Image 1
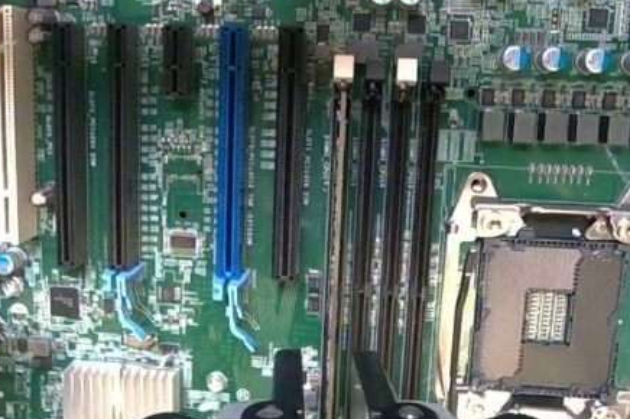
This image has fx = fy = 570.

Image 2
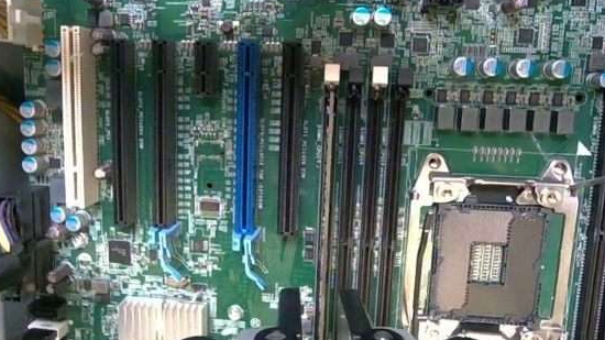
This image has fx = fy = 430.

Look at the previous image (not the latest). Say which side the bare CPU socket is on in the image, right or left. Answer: right
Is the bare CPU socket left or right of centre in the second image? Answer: right
